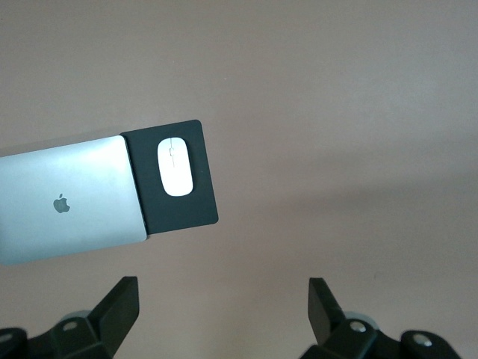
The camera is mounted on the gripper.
> How far is it, along the gripper's heading, from the fingertips to the smooth white mouse at (173, 157)?
1. 85.3 centimeters
2. 40.2 centimeters
2.
> wrist cam says up or down from the gripper's centerline for the smooth white mouse at (173, 157)?
1. down
2. up
2.
> gripper to the smooth white mouse at (173, 157): go left or go right?
1. left
2. right
1.
